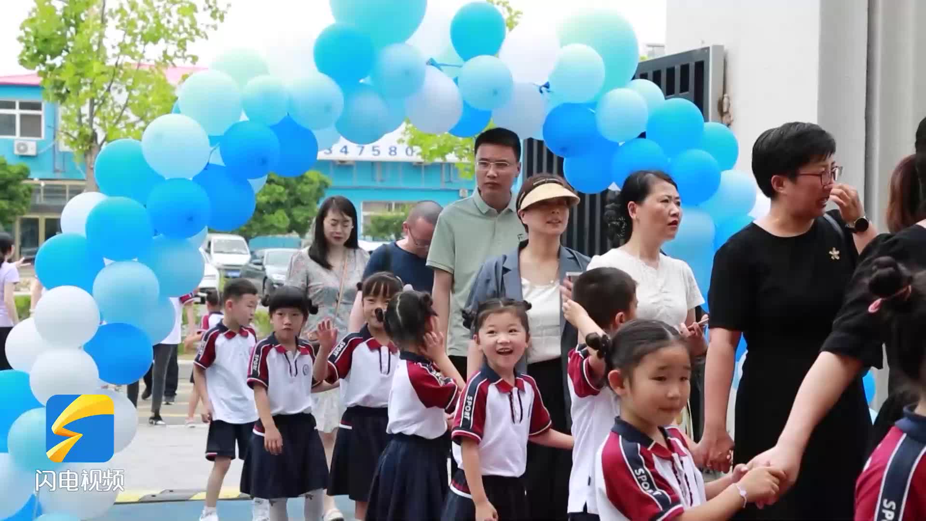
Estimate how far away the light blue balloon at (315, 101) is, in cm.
507.4
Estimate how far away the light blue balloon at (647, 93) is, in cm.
569.1
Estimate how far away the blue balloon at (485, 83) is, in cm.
525.4
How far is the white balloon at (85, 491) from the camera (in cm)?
479.7
